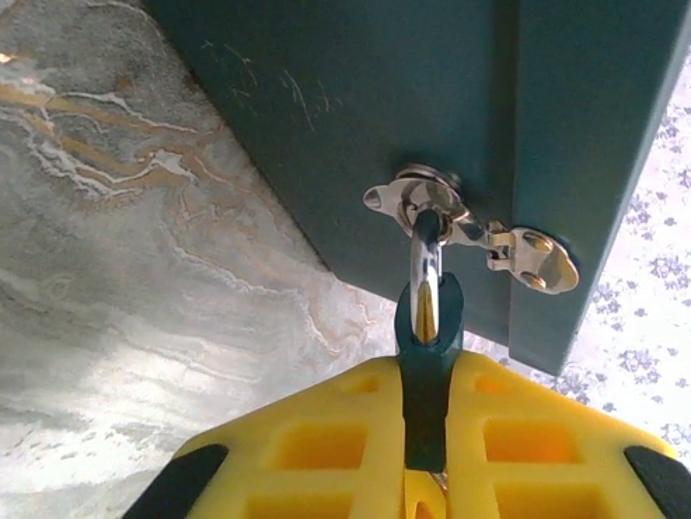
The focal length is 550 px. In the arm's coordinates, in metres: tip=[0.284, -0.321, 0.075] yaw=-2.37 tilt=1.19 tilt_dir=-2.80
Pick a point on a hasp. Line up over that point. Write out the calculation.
Hasp: at (482, 239)
Spot straight below the gripper: (153, 270)
Gap right in the image ≈ 0.025 m
Gap up in the image ≈ 0.010 m
Image right, in the arm's axes = (cos(yaw), sin(yaw)) = (cos(-2.37), sin(-2.37)) = (-0.717, -0.697)
Image up, in the arm's axes = (-sin(yaw), cos(yaw)) = (0.697, -0.717)
Move = gap right × image right + gap up × image up = 0.025 × (-0.717, -0.697) + 0.010 × (0.697, -0.717) = (-0.011, -0.025) m
Target = tip + move = (0.284, -0.321) + (-0.011, -0.025) = (0.273, -0.346) m
Distance to move = √((-0.011)² + (-0.025)²) = 0.027 m
Lined up to begin with (within 0.02 m)? 0.027 ≥ 0.02, so no
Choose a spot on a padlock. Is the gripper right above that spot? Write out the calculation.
Padlock: at (428, 334)
Spot straight below the gripper: (153, 270)
Gap right in the image ≈ 0.002 m
Gap up in the image ≈ 0.016 m (measured in the arm's xy plane; from this camera angle, the point appears below the landing spot)
Image right, in the arm's axes = (cos(yaw), sin(yaw)) = (cos(-2.37), sin(-2.37)) = (-0.717, -0.697)
Image up, in the arm's axes = (-sin(yaw), cos(yaw)) = (0.697, -0.717)
Move = gap right × image right + gap up × image up = 0.002 × (-0.717, -0.697) + 0.016 × (0.697, -0.717) = (0.010, -0.013) m
Target = tip + move = (0.284, -0.321) + (0.010, -0.013) = (0.294, -0.334) m
Distance to move = √(0.010² + (-0.013)²) = 0.016 m
Lined up (within 0.02 m)? 0.016 < 0.02, so yes
